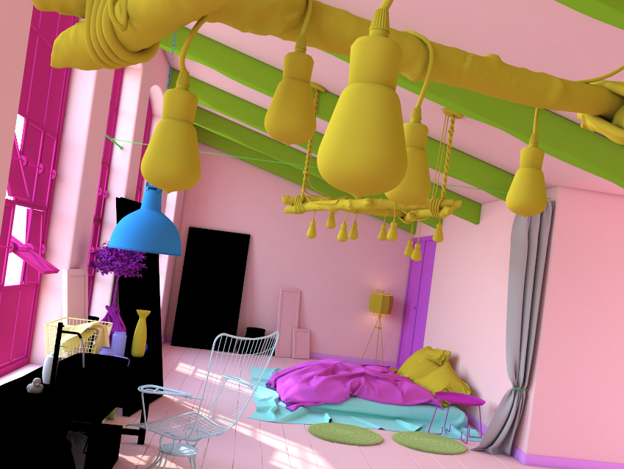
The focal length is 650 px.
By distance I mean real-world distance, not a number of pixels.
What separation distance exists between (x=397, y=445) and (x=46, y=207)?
165 inches

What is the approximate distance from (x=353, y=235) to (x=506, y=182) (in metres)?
1.78

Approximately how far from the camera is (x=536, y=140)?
1655 millimetres

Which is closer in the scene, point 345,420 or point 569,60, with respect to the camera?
point 569,60

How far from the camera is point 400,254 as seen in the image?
41.8ft

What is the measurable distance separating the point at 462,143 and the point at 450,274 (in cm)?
374

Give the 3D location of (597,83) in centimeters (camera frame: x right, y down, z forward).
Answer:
(74, -39, 168)

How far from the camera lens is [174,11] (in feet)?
3.53

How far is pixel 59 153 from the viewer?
520cm

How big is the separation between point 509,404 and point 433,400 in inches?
56.5

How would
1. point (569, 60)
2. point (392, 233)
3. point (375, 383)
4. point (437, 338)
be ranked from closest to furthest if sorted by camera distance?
point (569, 60) → point (392, 233) → point (375, 383) → point (437, 338)

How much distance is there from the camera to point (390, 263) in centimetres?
1272

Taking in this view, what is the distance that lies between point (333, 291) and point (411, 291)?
1498mm

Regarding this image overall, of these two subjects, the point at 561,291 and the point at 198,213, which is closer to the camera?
the point at 561,291

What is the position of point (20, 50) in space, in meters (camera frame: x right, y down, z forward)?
(-1.59, -1.01, 3.65)

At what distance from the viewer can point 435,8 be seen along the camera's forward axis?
13.9ft

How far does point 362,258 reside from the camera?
41.6 feet

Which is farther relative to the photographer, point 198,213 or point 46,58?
point 198,213

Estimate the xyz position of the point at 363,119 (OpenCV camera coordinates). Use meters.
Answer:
(0.05, -0.12, 0.70)

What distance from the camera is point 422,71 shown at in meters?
1.40

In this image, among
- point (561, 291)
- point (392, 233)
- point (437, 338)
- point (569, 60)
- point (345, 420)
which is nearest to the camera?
point (569, 60)

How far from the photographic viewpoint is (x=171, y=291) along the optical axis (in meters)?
12.3

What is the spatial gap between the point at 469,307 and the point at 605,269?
2.47 meters
